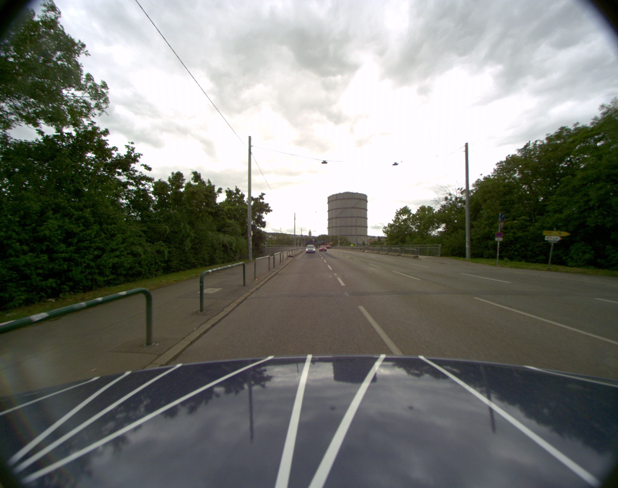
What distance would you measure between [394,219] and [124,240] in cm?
4178

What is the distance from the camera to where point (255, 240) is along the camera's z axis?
26404 millimetres

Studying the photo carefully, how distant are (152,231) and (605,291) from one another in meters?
17.4

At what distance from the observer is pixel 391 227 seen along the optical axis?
126 ft

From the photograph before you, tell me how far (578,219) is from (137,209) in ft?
88.9

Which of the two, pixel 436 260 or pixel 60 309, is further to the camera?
pixel 436 260

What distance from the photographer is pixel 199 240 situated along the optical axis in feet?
39.2

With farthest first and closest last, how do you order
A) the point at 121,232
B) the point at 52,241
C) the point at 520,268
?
the point at 520,268, the point at 121,232, the point at 52,241

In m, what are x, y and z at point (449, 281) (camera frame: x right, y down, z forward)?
(6.05, 1.53, 9.45)

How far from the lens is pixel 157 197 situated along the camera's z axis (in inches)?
397

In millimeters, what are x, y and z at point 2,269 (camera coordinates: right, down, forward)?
(-6419, 475, 4527)

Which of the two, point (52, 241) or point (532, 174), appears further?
point (532, 174)

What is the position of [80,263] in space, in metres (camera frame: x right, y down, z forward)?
(-6.54, 0.49, 6.18)

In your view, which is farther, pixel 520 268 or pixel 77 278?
pixel 520 268

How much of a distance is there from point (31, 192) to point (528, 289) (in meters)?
15.4

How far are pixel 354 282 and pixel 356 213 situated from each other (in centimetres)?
6320

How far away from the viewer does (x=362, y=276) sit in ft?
36.1

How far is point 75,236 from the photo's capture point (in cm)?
559

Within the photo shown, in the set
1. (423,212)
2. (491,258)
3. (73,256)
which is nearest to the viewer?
(73,256)

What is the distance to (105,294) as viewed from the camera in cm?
686

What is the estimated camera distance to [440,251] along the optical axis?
23247 millimetres

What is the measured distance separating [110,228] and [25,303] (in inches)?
105

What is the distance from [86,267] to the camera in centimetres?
629
